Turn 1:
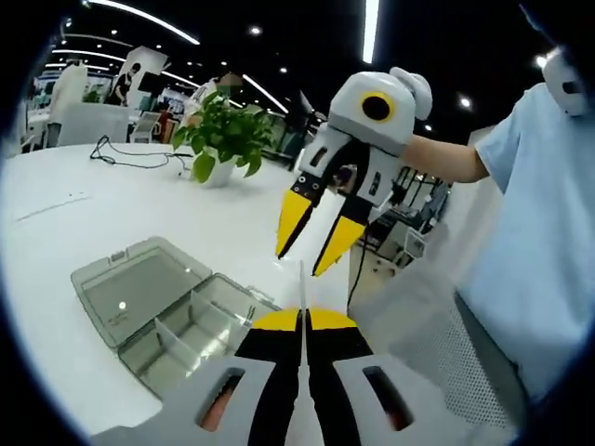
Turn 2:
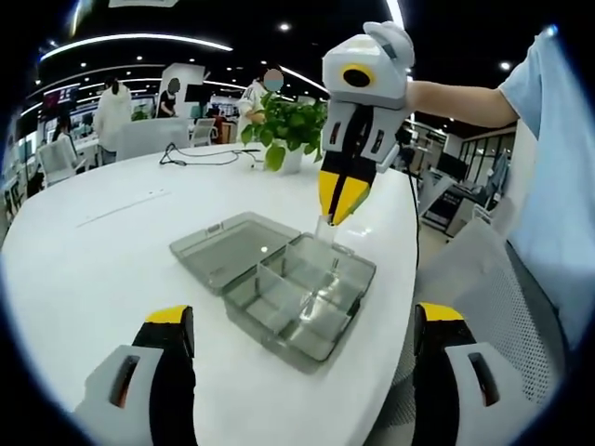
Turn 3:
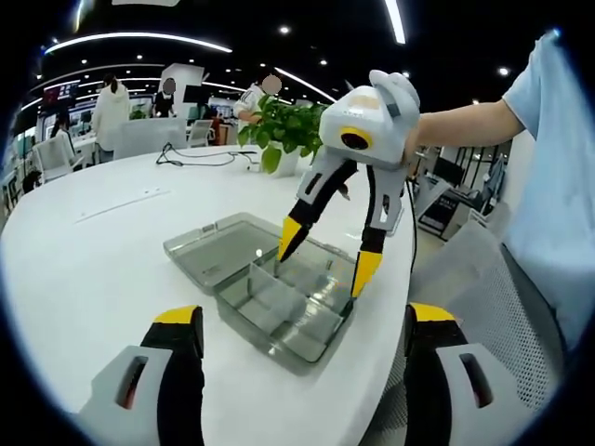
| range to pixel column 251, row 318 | 0.191 m |
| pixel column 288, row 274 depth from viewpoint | 0.269 m |
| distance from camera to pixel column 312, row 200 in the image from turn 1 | 0.145 m |
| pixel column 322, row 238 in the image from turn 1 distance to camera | 0.591 m |
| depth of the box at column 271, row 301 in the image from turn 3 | 0.216 m |
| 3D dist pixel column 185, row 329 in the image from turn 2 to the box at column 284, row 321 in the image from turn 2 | 0.144 m |
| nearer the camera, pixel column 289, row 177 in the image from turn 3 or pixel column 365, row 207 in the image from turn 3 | pixel column 365, row 207 in the image from turn 3 |
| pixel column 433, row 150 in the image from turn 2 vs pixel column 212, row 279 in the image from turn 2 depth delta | 4.044 m |
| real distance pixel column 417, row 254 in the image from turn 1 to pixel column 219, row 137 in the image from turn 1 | 2.710 m |
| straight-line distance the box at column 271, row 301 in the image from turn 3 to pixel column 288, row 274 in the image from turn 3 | 0.059 m |
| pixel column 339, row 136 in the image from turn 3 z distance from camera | 0.143 m |
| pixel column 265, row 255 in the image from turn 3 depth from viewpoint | 0.231 m |
